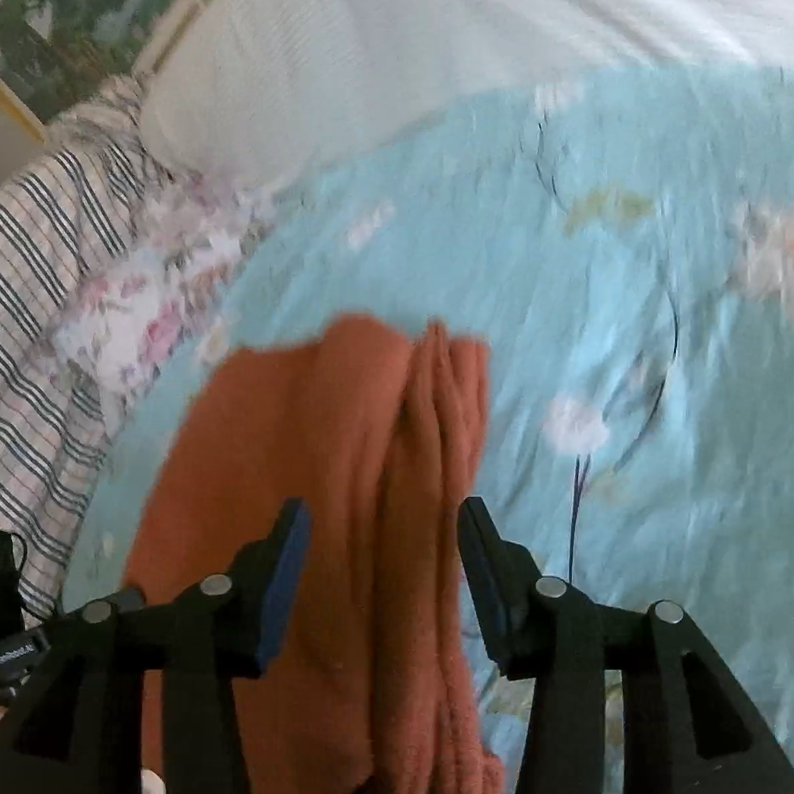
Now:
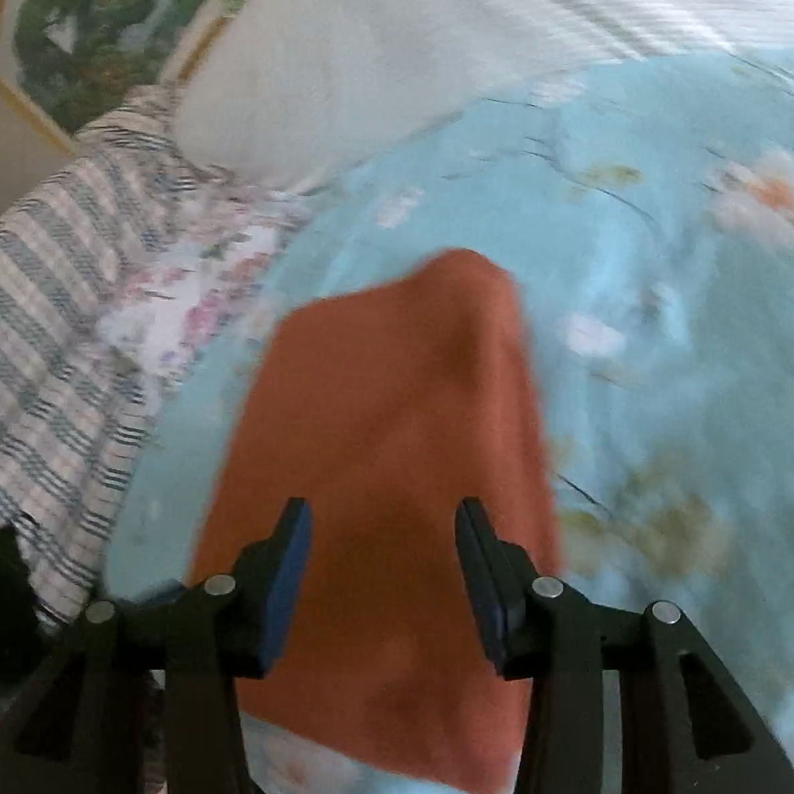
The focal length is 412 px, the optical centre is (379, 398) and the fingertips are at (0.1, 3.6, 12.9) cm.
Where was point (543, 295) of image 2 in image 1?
[520, 360]
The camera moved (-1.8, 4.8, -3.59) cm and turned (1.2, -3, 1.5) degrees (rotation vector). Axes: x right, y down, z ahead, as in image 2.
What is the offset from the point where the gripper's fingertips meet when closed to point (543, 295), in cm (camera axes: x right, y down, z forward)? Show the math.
Same point in image 1: (520, 360)
Lens distortion: too large to triangulate
Depth ≈ 23.5 cm
Right of the camera ≈ 10.2 cm
Down from the camera ≈ -6.3 cm
From the fingertips = (right, down, depth) − fingertips = (10.2, -6.3, 23.5) − (0.1, 3.6, 12.9) = (10.1, -9.9, 10.6) cm
Is that point where the fingertips would close? no
